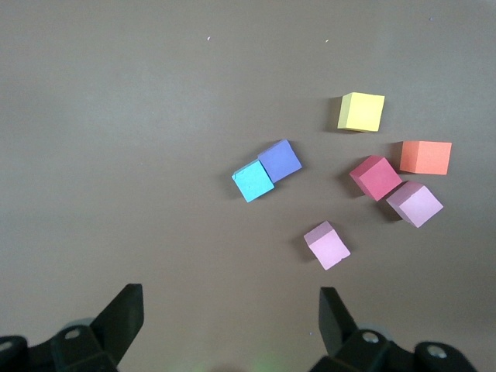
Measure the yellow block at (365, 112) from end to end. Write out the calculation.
Real span ≈ 7.0 cm
Edges: (341, 109), (380, 114)
Span in pixels = sqrt((380 - 341)^2 + (114 - 109)^2) = 39 px
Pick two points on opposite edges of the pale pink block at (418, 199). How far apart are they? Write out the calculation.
Real span ≈ 6.9 cm
Edges: (401, 215), (429, 190)
Span in pixels = sqrt((429 - 401)^2 + (215 - 190)^2) = 38 px
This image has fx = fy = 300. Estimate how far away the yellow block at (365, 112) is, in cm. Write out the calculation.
Distance = focal length * real span / span in pixels = 300 * 7.0 / 39 = 53.8 cm
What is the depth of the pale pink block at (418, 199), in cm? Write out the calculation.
Distance = focal length * real span / span in pixels = 300 * 6.9 / 38 = 54.5 cm
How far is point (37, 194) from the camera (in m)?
0.637
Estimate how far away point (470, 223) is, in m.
0.631
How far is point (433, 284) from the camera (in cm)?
65.6
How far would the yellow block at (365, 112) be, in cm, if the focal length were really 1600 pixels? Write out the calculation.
Distance = focal length * real span / span in pixels = 1600 * 7.0 / 39 = 287.2 cm
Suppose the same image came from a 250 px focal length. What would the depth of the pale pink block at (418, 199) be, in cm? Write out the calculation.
Distance = focal length * real span / span in pixels = 250 * 6.9 / 38 = 45.4 cm
